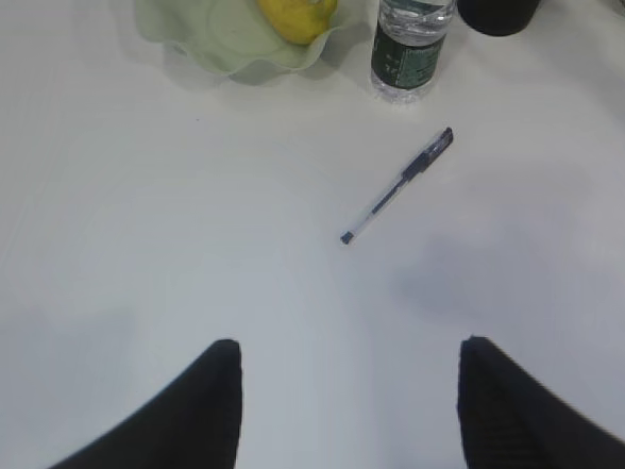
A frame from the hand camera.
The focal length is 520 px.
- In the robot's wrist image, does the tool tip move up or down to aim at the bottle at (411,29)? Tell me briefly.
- Up, in the image.
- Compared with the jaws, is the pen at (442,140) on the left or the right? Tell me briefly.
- The answer is right.
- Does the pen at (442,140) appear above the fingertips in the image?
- Yes.
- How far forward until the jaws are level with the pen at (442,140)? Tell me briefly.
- 380 millimetres in the pointing direction.
